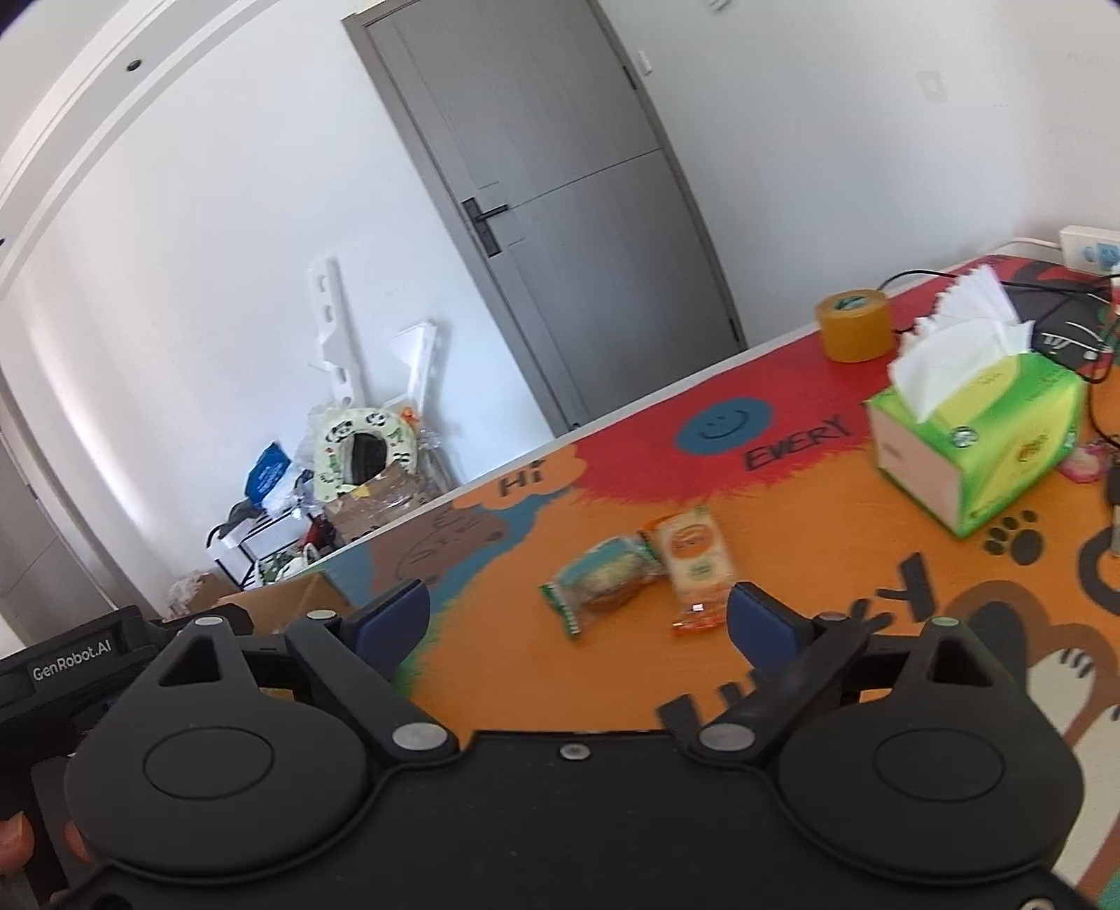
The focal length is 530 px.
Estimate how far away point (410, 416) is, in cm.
169.5
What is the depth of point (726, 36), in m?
0.879
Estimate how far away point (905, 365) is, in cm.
25.7
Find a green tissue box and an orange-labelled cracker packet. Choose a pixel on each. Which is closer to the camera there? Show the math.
Green tissue box: pixel (981, 449), depth ~ 21.2 cm
Orange-labelled cracker packet: pixel (697, 561), depth ~ 30.1 cm
Comparison: 21.2 < 30.1
Answer: green tissue box
